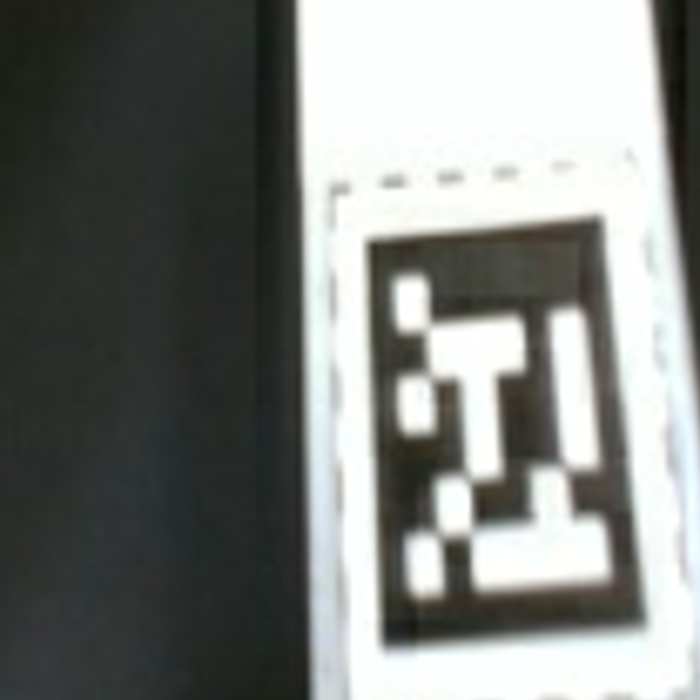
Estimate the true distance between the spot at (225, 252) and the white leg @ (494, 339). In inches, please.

About 1.8 inches

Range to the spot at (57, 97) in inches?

About 5.0 inches

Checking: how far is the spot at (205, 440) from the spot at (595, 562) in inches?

About 2.0 inches

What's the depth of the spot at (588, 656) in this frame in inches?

About 3.0 inches

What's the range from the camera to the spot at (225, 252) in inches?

About 4.8 inches

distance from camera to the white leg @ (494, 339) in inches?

About 3.3 inches

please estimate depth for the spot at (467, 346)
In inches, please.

About 3.3 inches

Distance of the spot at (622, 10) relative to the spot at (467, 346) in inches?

About 0.9 inches

